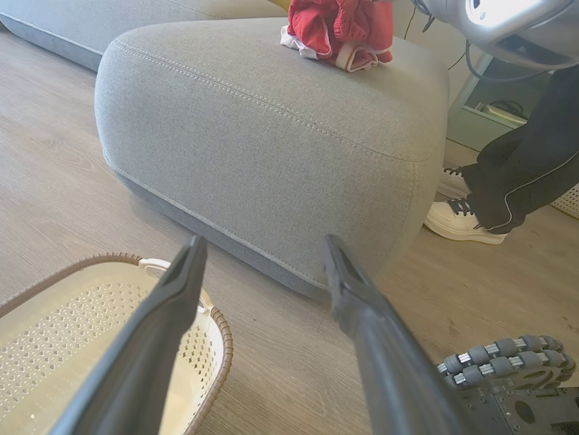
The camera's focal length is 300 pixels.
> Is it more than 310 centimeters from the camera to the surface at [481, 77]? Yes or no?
No.
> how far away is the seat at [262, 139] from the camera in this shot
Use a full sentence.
The seat at [262, 139] is at a depth of 38.4 centimeters.
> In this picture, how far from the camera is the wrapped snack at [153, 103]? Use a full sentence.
There isn't a wrapped snack in this view.
